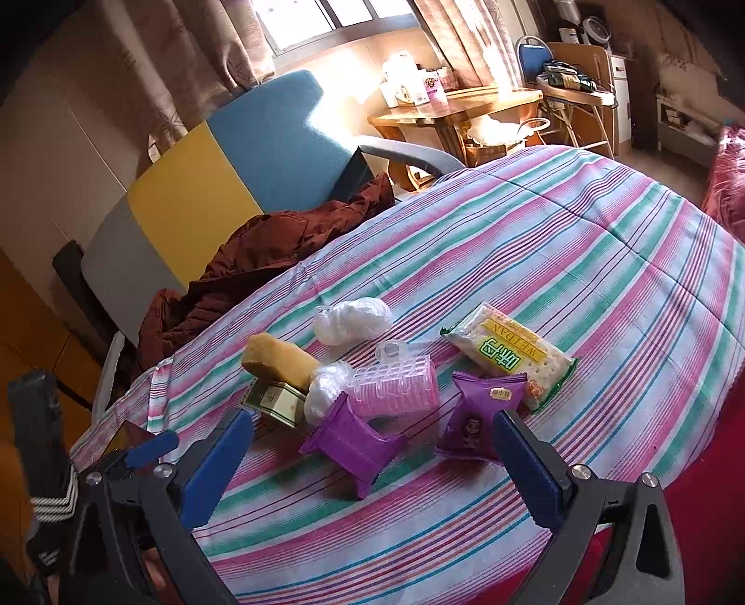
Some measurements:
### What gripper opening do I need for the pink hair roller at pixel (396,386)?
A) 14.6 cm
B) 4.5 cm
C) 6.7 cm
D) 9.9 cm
C

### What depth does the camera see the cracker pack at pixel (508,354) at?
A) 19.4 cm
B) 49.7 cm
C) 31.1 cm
A

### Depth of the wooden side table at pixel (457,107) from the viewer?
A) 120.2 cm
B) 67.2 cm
B

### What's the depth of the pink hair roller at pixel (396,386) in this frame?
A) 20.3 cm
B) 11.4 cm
A

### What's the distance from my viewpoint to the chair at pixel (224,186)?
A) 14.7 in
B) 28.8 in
B

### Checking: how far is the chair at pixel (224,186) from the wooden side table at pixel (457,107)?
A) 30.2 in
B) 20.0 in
A

